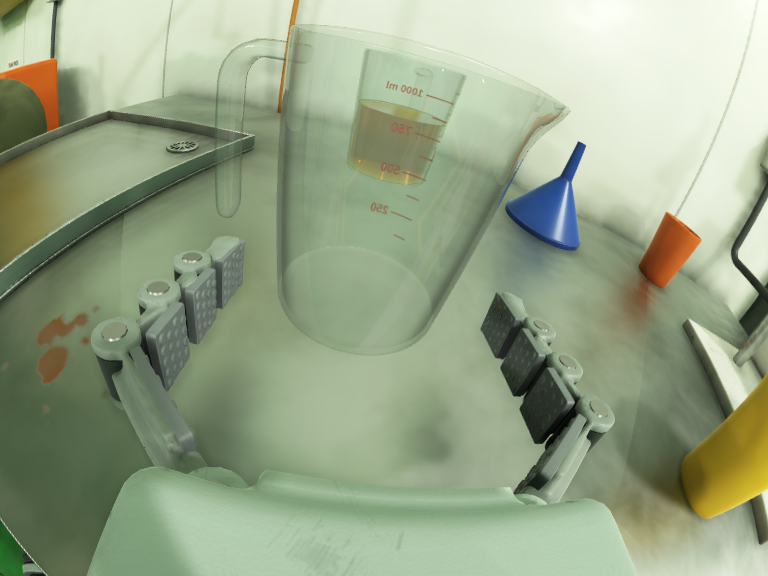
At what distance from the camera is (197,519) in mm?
30

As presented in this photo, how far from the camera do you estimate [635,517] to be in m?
0.12

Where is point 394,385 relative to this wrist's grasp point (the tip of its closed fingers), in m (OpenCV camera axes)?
(0.012, 0.050, 0.016)

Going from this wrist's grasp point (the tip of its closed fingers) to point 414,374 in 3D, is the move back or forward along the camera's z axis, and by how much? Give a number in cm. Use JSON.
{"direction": "forward", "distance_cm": 2.5}

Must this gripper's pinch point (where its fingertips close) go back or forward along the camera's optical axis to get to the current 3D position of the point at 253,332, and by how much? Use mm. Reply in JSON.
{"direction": "forward", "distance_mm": 19}

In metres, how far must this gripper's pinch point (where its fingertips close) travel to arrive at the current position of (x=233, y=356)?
0.08

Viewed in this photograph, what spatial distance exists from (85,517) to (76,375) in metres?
0.07

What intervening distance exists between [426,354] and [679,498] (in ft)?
0.69

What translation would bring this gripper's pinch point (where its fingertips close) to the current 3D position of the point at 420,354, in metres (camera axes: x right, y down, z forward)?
(0.027, 0.038, 0.037)

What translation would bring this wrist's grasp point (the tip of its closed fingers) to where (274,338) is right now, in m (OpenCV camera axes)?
(-0.052, 0.027, 0.020)

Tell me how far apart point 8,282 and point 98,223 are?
89 mm

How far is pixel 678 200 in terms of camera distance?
0.44m

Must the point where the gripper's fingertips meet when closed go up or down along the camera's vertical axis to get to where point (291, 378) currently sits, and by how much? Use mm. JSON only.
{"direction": "down", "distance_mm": 44}

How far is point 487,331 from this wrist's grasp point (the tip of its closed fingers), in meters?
0.06

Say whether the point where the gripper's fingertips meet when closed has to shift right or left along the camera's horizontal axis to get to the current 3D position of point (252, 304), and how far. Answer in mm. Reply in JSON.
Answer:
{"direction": "left", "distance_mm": 70}

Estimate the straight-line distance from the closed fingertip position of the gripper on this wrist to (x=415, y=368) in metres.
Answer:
0.06

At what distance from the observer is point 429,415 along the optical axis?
0.16 metres

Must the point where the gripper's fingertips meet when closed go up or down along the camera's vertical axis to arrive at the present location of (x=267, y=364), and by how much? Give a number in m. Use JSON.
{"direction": "down", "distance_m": 0.038}

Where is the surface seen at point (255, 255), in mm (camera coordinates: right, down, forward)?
(-88, -22, 218)

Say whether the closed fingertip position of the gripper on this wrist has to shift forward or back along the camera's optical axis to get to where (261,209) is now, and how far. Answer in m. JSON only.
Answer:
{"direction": "forward", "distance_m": 0.116}
